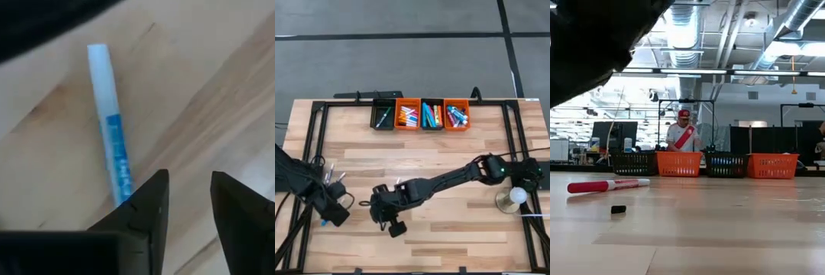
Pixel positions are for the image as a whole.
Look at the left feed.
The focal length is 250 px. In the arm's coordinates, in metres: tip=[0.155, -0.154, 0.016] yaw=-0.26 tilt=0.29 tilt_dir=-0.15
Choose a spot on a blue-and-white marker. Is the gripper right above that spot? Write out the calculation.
Blue-and-white marker: at (109, 124)
Going straight down, the gripper lands at: (171, 156)
Gap right in the image ≈ -0.032 m
Gap up in the image ≈ 0.022 m
Image right, in the arm's axes = (cos(yaw), sin(yaw)) = (cos(-0.26), sin(-0.26)) = (0.966, -0.257)
Image up, in the arm's axes = (-sin(yaw), cos(yaw)) = (0.257, 0.966)
Move = gap right × image right + gap up × image up = -0.032 × (0.966, -0.257) + 0.022 × (0.257, 0.966) = (-0.025, 0.029) m
New position = tip + move = (0.155, -0.154) + (-0.025, 0.029) = (0.130, -0.125) m
Distance to move = √((-0.025)² + 0.029²) = 0.038 m
Lined up (within 0.02 m)? 0.038 ≥ 0.02, so no
